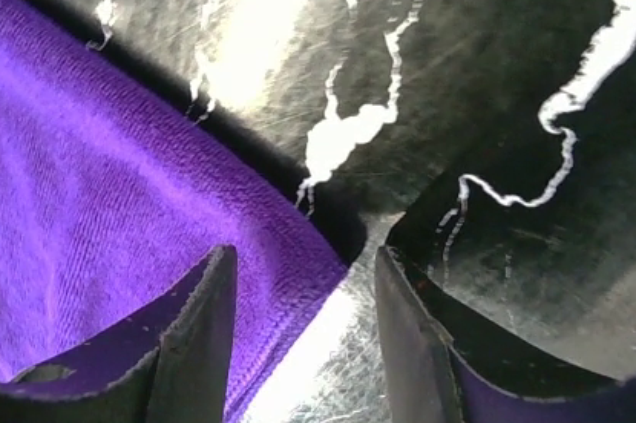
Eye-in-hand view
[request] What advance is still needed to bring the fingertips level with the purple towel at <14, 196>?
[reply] Around 0.037 m.
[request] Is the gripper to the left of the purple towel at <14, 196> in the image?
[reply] No.
